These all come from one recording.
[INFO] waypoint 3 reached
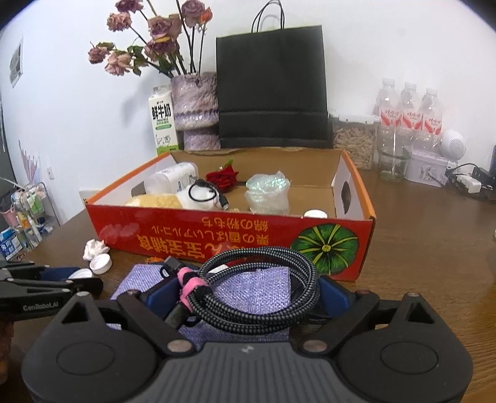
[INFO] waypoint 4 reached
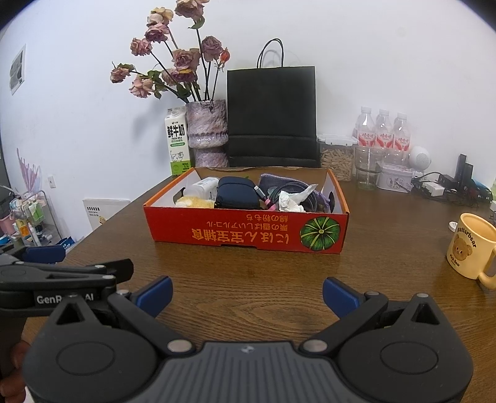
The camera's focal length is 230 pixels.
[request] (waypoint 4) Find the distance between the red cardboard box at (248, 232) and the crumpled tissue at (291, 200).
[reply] Approximately 10.5 cm
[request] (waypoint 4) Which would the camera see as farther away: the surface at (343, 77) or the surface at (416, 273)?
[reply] The surface at (343, 77)
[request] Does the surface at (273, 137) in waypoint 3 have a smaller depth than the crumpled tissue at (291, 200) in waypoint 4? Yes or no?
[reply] No
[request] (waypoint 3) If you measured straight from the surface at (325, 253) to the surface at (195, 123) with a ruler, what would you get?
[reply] Approximately 47.4 cm
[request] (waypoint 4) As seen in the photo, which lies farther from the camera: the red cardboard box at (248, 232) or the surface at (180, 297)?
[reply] The red cardboard box at (248, 232)
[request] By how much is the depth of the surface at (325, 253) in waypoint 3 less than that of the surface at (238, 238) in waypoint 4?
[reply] 16.5 cm
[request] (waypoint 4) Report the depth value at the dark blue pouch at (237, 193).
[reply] Approximately 37.4 cm
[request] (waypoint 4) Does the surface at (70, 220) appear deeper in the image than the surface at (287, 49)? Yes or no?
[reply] Yes
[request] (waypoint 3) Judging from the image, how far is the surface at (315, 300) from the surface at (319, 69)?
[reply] Approximately 45.0 cm
